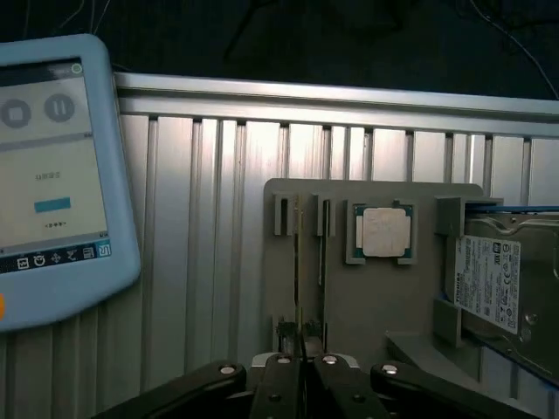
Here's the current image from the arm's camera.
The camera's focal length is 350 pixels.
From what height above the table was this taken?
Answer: 320 mm.
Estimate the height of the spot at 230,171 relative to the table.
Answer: 0 mm.
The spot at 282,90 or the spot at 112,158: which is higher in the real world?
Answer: The spot at 112,158.
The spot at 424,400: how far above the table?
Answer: 233 mm.
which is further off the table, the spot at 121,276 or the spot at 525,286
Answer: The spot at 525,286.
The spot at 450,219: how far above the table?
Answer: 29 mm.
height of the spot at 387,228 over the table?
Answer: 19 mm.
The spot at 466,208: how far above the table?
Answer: 37 mm.
